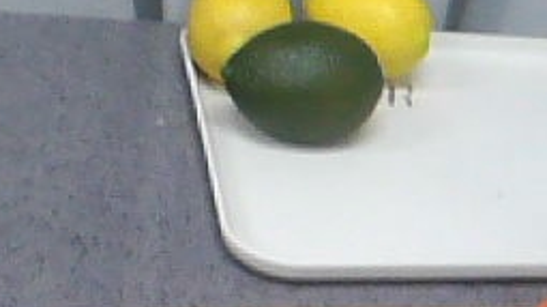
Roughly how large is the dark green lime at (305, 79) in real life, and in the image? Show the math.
Actual size ~ 7.0 cm
Endpoints: (260, 35), (356, 130)
Size in the image = sqrt((356 - 260)**2 + (130 - 35)**2) = 135 px
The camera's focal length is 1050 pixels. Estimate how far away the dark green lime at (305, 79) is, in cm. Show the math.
Depth = focal length * actual size / size in the image = 1050 * 7.0 / 135 = 54.4 cm
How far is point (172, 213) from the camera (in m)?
0.509
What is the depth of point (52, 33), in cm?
63.9
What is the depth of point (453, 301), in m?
0.489
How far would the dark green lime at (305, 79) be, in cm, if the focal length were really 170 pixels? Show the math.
Depth = focal length * actual size / size in the image = 170 * 7.0 / 135 = 8.8 cm
